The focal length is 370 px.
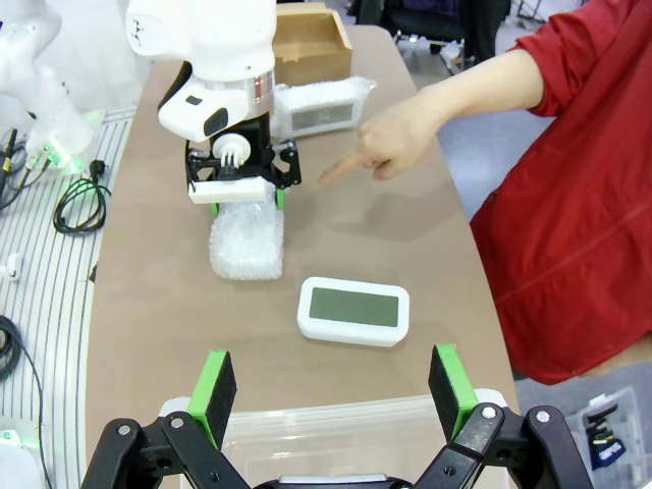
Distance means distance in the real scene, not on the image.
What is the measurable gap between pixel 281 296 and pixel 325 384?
13.3 cm

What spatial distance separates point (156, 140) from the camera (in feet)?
2.096

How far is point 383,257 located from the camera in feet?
1.760

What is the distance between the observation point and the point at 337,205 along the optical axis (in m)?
0.577

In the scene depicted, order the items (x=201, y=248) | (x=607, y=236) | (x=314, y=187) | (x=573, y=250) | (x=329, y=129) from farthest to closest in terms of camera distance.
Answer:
(x=329, y=129), (x=314, y=187), (x=201, y=248), (x=573, y=250), (x=607, y=236)

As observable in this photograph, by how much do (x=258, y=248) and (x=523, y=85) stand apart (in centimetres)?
42.0

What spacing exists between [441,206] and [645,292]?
0.347 meters

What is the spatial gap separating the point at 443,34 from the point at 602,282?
190.9cm

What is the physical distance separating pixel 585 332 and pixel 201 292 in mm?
557

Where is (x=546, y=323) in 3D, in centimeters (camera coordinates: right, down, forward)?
(34.4, 11.1, 50.5)

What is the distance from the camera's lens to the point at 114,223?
549mm

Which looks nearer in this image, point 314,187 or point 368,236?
point 368,236

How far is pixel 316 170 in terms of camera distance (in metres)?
0.607

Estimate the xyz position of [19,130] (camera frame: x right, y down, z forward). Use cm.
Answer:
(-96.1, -38.2, 82.9)

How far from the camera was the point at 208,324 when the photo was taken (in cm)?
47.9

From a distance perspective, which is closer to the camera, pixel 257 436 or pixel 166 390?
pixel 257 436

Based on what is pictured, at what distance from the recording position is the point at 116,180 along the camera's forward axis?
23.27 inches

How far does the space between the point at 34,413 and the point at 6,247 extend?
427mm

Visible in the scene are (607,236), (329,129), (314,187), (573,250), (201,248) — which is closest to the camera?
(607,236)

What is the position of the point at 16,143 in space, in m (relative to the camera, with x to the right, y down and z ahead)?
(-0.928, -0.328, 0.795)

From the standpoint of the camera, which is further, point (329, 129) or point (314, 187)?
point (329, 129)

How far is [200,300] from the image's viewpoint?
19.47 inches

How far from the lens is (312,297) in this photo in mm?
453
